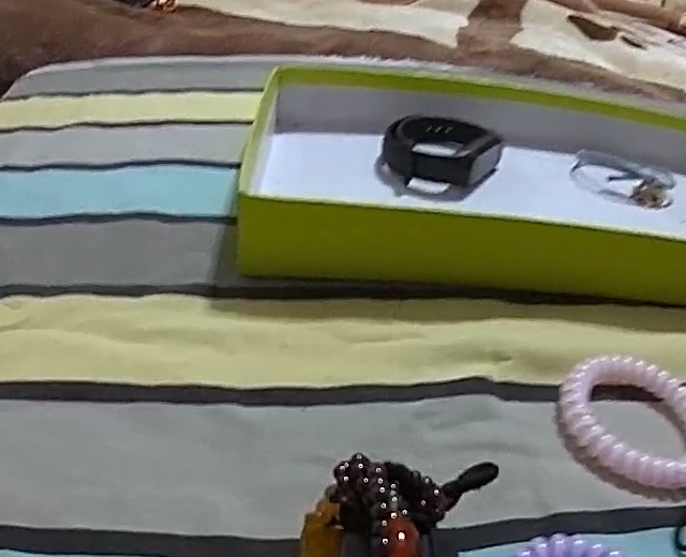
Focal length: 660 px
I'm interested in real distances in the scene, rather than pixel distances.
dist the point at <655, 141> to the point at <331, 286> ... 9.5 inches.
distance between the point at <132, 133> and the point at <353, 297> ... 7.1 inches.
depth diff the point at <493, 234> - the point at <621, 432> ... 1.5 inches.
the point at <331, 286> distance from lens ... 9.5 inches.
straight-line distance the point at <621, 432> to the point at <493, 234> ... 3.2 inches.
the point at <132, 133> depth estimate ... 13.5 inches.
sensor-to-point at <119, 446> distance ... 6.9 inches.
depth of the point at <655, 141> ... 14.3 inches.
